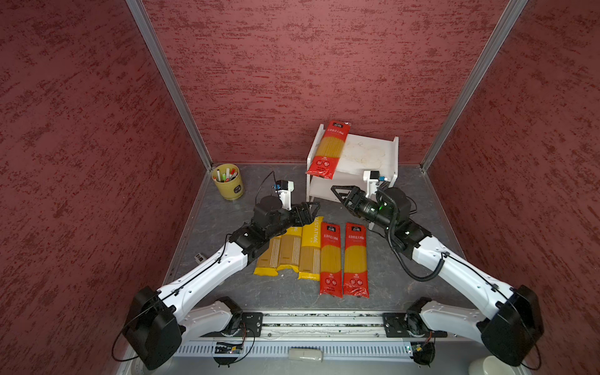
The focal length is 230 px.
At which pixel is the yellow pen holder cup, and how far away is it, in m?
(227, 176), 1.027 m
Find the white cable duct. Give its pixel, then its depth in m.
(242, 351), 0.711 m
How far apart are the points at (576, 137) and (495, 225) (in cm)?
35.9
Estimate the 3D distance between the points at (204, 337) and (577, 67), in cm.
128.8
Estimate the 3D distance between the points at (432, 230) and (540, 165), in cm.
44.0
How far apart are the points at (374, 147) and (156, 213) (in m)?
0.846
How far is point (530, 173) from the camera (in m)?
0.685
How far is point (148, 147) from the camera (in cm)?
79.7
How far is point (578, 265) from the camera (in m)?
0.560
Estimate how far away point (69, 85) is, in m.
0.532
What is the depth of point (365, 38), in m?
0.787
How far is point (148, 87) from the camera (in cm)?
79.9
